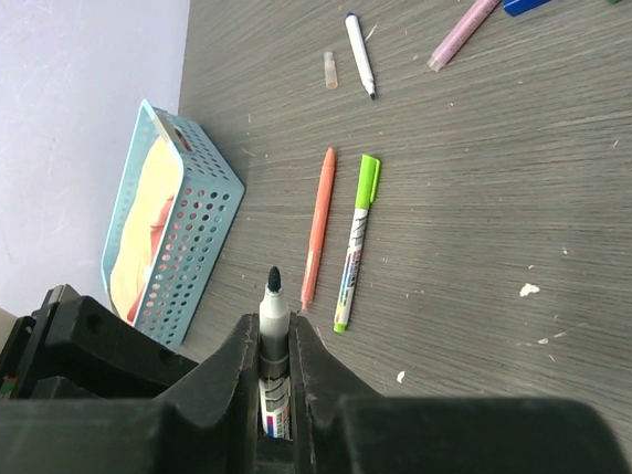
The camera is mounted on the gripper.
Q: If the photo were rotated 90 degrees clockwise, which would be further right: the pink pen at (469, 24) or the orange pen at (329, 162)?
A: the pink pen
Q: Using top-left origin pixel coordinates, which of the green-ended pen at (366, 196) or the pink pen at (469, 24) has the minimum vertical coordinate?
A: the pink pen
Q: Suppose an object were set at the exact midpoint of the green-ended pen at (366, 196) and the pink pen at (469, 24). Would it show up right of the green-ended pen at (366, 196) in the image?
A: yes
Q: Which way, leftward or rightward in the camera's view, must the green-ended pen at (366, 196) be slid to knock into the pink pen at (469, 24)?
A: rightward
